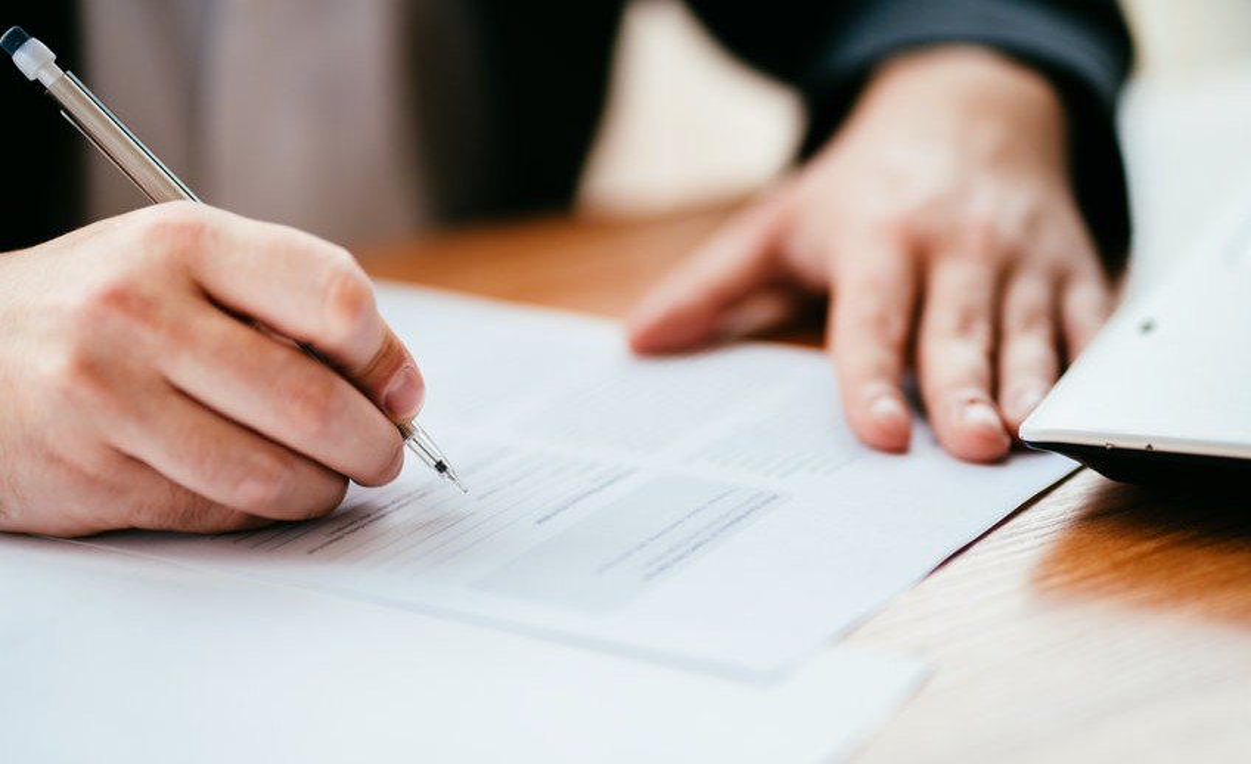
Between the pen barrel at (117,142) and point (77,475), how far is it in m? 0.081
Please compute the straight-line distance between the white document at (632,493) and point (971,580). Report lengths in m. 0.093
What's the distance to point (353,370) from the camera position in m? 0.450
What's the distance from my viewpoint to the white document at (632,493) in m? 0.477
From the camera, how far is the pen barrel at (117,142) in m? 0.460
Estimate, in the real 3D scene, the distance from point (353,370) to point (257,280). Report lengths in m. 0.033
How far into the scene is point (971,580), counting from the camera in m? 0.424
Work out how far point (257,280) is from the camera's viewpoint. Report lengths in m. 0.432
